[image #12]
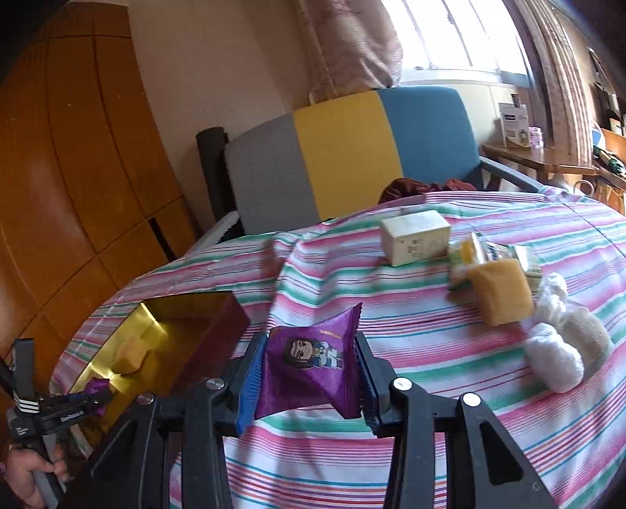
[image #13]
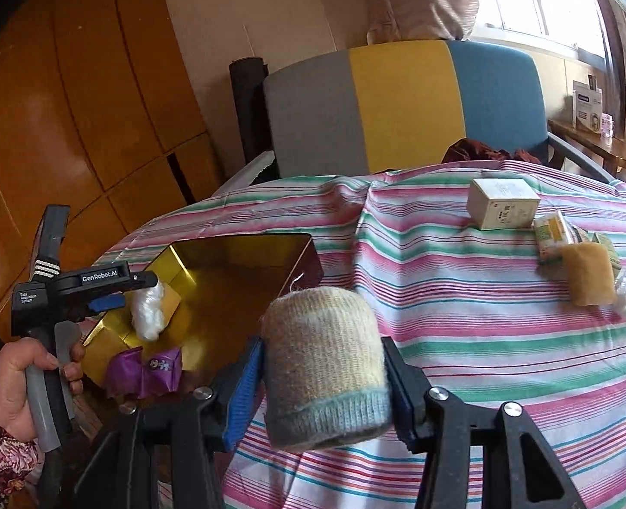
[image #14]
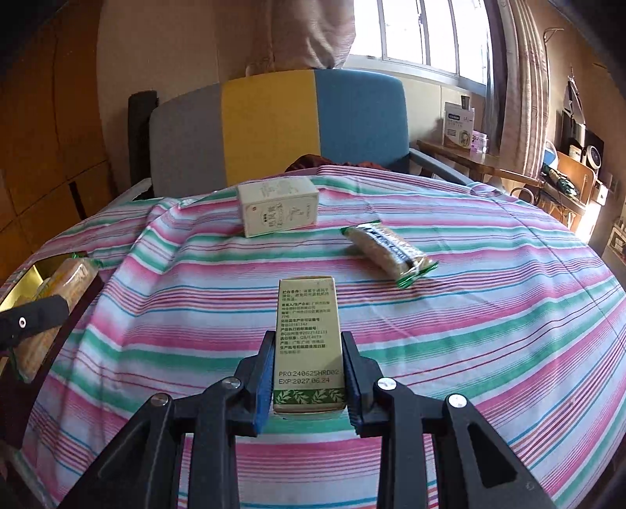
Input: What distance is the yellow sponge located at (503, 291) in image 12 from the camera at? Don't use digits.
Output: eighteen centimetres
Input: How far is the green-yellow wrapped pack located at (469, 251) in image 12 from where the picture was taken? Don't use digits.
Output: twenty-six centimetres
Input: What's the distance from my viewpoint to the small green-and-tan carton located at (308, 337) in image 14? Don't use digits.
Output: eleven centimetres
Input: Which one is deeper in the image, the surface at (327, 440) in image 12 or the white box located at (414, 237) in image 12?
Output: the white box located at (414, 237) in image 12
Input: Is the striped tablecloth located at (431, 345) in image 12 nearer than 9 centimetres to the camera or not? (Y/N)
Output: N
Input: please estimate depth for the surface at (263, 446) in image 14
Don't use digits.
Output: eleven centimetres
